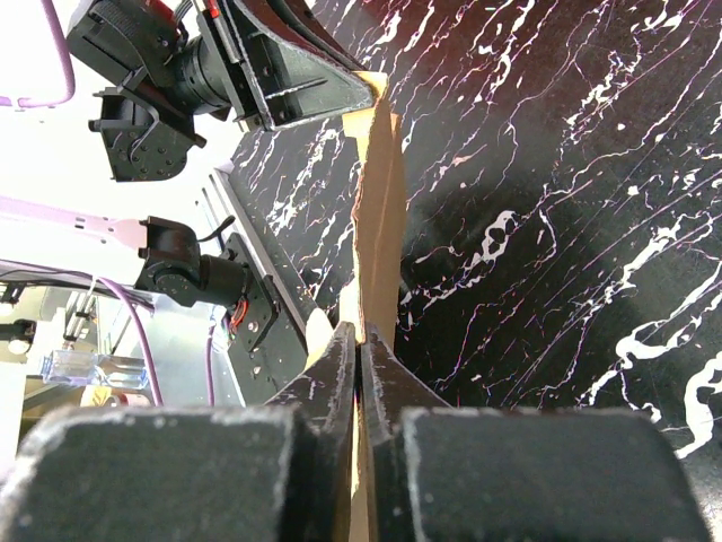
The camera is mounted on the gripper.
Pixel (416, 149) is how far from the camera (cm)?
43.7 cm
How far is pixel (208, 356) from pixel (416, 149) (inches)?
16.4 in
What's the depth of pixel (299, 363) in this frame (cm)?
48.7 cm
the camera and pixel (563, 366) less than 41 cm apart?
yes
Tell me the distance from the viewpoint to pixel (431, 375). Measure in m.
0.361 m
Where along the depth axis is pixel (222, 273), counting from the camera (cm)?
56.9 cm
